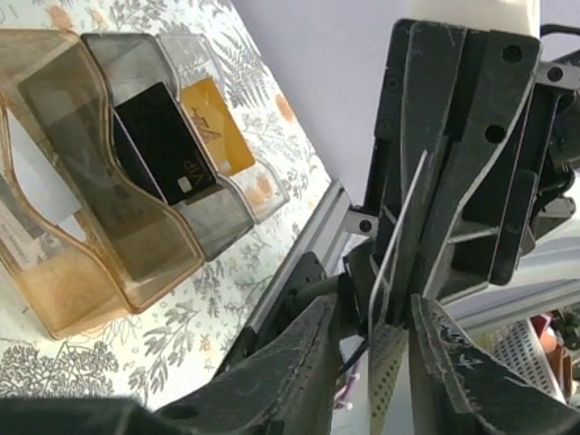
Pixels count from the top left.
What distance is point x=284, y=396 from the camera at? 8.0 cm
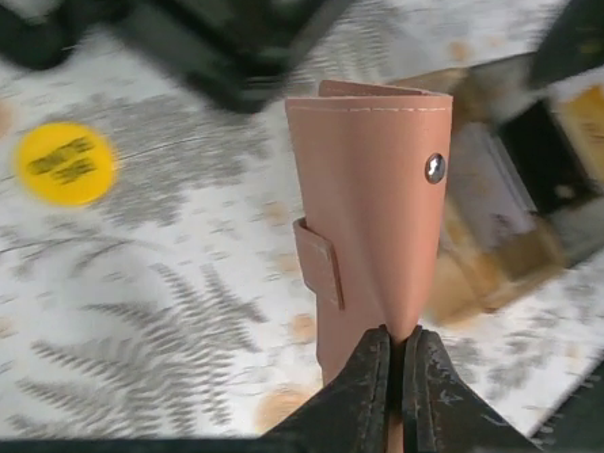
What distance is point x=406, y=284 from the camera at? 13.1 cm
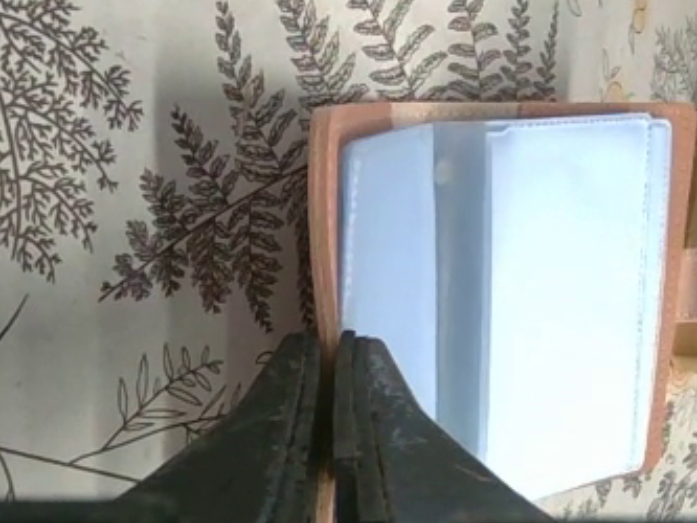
What distance is point x=277, y=180 from the camera at? 17.1 cm
